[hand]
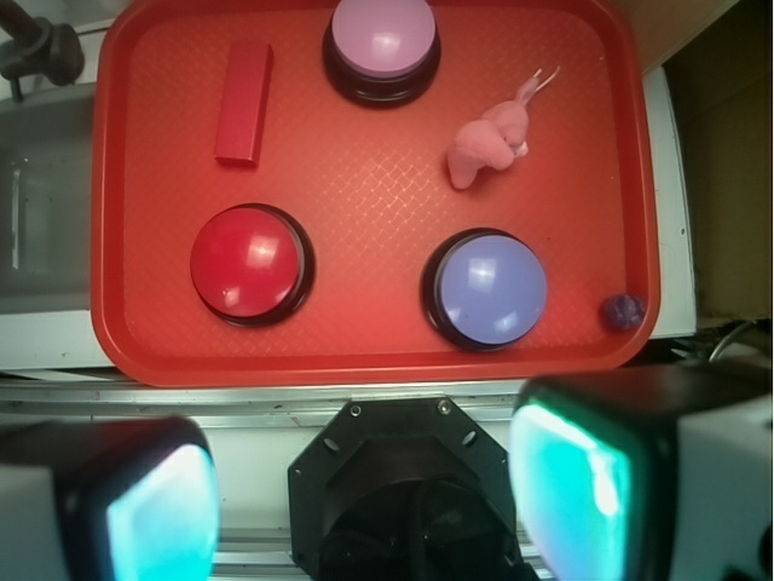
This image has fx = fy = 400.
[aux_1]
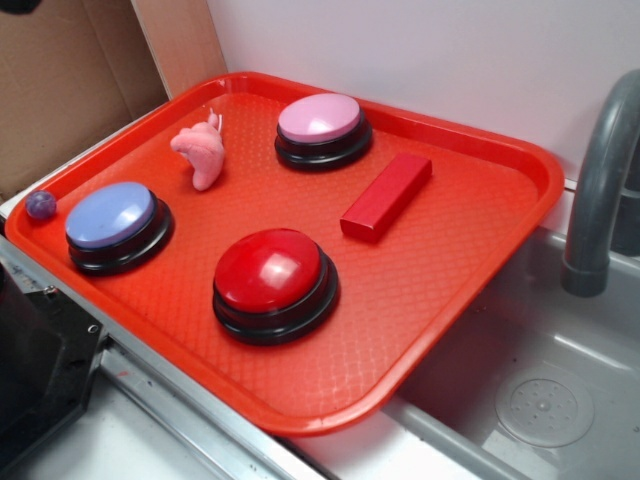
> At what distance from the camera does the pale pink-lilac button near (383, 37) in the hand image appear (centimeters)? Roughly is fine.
~26cm
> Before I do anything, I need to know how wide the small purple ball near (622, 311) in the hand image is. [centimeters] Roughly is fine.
~3cm
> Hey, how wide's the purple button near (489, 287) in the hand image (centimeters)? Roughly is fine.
~7cm
